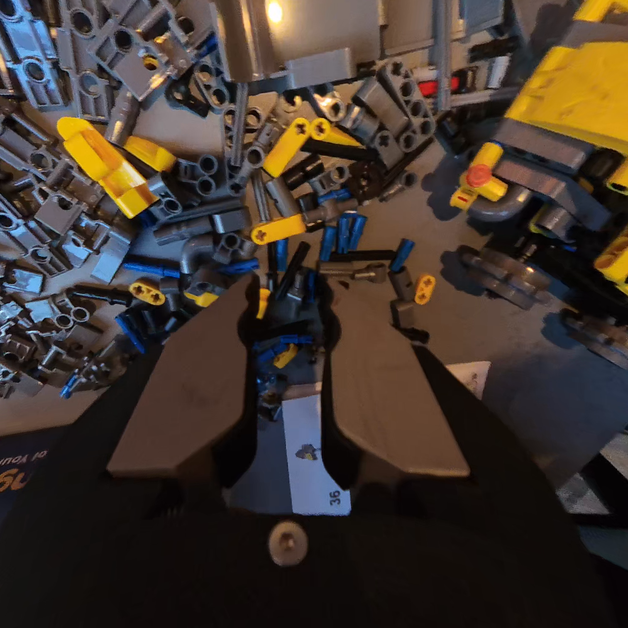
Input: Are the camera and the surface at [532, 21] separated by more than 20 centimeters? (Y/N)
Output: N.
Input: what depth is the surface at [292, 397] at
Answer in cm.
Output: Its depth is about 19.1 centimeters.
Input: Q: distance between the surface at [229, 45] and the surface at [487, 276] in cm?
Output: About 12.8 centimeters.
